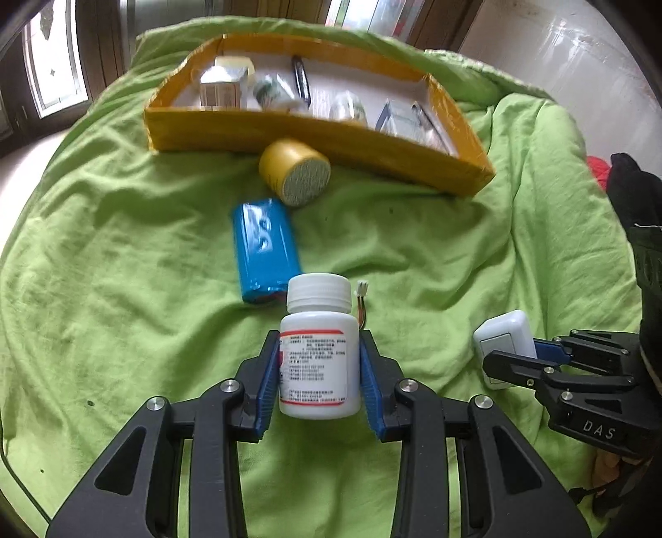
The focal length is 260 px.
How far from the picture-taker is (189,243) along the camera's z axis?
14.1 cm

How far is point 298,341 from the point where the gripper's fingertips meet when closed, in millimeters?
35

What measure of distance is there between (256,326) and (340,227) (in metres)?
0.085

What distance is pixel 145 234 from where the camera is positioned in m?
0.133

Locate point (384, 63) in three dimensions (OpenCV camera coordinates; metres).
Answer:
(0.095, -0.301, 0.268)

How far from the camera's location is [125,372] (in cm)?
9.4

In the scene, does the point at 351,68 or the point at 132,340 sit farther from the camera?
the point at 351,68

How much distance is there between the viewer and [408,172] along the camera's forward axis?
19.4 centimetres

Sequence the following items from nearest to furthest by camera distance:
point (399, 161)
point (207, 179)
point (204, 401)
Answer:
point (204, 401) < point (207, 179) < point (399, 161)

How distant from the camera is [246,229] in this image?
0.147 meters

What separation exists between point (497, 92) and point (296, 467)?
0.623 m

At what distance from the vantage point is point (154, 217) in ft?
0.448

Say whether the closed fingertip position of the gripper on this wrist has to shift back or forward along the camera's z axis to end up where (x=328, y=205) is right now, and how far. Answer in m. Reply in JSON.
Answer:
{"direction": "forward", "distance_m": 0.041}

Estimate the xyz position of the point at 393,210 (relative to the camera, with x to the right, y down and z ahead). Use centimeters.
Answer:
(5.9, -4.9, 19.2)

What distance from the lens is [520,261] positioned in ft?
0.693

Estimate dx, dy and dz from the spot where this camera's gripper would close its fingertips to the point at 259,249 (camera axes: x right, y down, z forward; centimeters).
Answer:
(-3.3, -4.8, 1.0)

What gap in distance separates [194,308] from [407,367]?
117 millimetres

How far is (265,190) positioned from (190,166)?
6.2 cm

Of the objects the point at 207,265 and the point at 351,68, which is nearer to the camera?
the point at 207,265

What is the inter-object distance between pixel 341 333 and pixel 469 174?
19.3 cm

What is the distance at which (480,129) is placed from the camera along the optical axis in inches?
10.80

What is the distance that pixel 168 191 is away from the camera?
5.53 inches

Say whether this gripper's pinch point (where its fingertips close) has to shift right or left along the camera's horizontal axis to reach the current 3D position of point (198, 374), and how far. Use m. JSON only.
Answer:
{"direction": "left", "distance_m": 0.058}

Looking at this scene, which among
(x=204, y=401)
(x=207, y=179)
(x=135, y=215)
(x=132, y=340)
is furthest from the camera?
(x=207, y=179)

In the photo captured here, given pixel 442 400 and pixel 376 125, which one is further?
pixel 376 125

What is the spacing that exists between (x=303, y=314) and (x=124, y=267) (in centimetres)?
11.2

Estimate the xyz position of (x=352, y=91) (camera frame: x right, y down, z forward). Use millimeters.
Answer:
(41, -223, 255)
